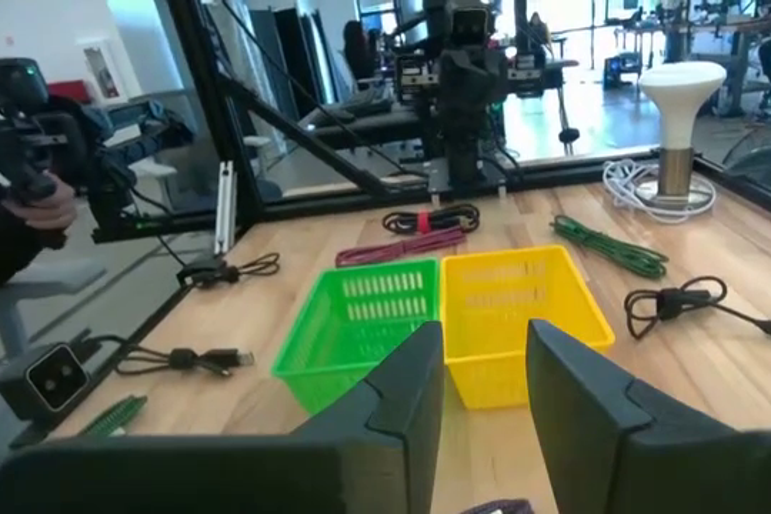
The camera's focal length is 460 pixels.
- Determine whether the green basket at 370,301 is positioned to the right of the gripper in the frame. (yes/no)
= No.
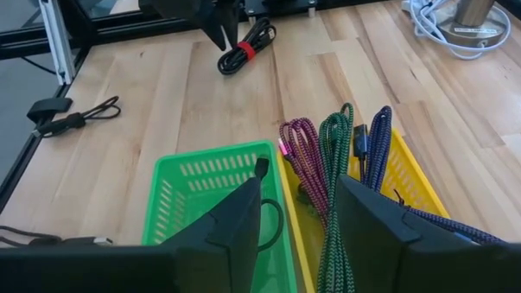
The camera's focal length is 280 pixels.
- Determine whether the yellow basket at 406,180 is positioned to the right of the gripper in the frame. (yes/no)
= Yes.
